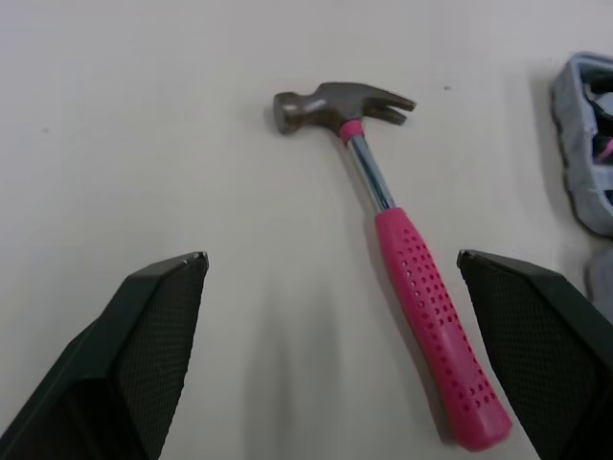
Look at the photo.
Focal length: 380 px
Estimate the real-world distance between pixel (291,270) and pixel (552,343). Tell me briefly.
Just about 4.6 inches.
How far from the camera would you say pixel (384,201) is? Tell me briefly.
Around 7.0 inches.
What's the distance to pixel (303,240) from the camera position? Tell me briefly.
It's about 6.9 inches away.
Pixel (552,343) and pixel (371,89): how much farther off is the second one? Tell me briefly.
My estimate is 5.3 inches.
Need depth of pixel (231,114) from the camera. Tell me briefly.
Its depth is about 7.8 inches.
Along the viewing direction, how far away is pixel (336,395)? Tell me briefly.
Around 6.0 inches.
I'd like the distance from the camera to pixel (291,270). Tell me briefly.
About 6.7 inches from the camera.
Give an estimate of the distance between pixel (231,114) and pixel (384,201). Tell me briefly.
Best guess: 3.6 inches.
